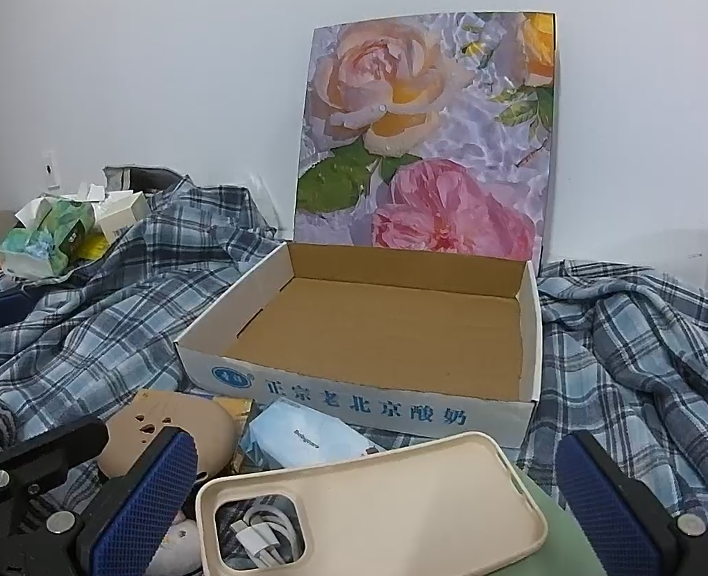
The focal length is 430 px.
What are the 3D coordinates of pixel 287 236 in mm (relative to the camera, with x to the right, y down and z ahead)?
(-89, -69, 562)

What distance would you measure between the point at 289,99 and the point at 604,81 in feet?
1.371

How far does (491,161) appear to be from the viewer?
40.6 centimetres

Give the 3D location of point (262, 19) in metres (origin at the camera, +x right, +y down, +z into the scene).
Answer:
(-0.138, -0.393, 0.525)

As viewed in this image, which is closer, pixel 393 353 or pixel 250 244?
pixel 393 353

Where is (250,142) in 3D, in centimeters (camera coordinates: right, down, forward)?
(-16.0, -22.4, 61.9)

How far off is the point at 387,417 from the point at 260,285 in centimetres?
19.6

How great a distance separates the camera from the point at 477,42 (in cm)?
39.1

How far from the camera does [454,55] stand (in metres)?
0.405

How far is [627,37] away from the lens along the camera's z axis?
0.353m

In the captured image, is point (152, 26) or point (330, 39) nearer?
point (330, 39)

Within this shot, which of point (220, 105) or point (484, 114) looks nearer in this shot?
point (484, 114)

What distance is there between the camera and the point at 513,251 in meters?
0.407

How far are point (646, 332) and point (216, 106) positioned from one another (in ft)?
2.131

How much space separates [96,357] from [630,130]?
61.4 cm

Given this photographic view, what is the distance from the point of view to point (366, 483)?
181 millimetres

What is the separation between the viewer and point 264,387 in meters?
0.264

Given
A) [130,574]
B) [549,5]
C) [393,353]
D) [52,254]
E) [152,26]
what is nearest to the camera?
[130,574]

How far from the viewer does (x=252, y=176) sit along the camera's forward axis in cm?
64.3

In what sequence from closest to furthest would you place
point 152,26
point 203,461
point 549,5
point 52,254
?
1. point 203,461
2. point 549,5
3. point 52,254
4. point 152,26

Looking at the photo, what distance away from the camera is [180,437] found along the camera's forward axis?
0.329ft

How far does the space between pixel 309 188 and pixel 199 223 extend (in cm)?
14.9

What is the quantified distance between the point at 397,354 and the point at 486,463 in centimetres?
13.6
